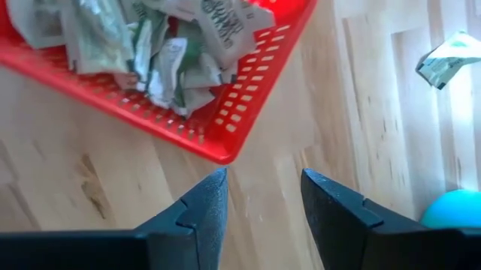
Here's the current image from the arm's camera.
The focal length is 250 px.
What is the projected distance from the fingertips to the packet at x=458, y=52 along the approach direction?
15cm
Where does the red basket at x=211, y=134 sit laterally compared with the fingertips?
3cm left
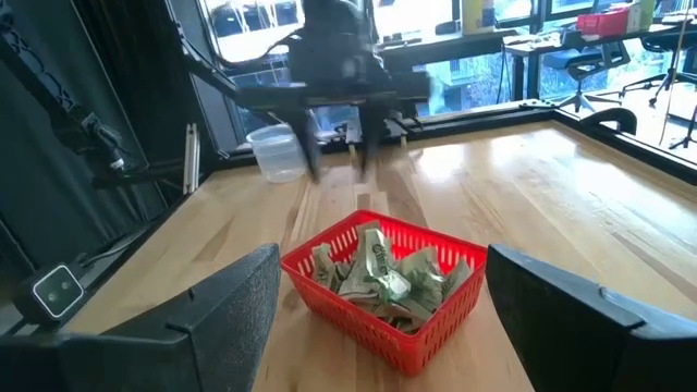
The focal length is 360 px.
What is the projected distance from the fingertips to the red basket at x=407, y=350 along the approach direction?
8cm
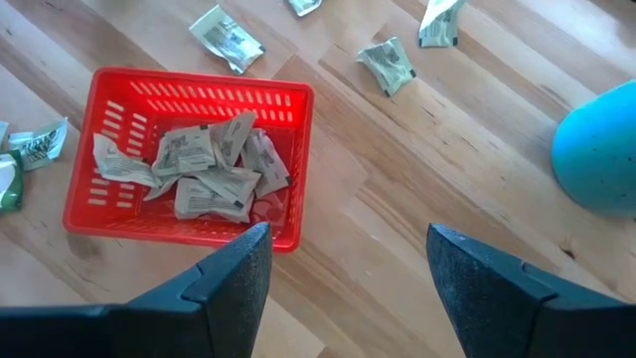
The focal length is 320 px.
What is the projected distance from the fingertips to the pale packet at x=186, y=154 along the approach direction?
15cm
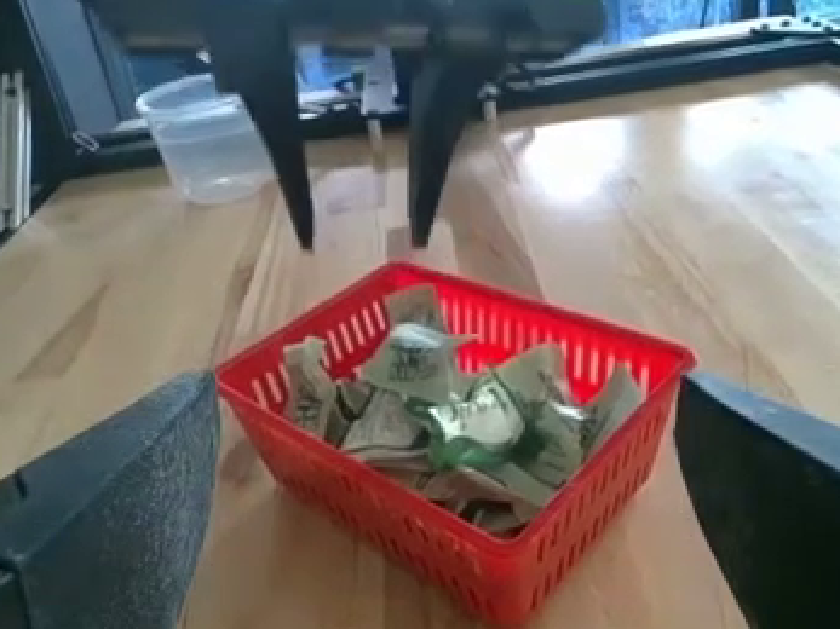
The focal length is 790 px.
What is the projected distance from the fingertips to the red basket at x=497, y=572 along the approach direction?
9cm
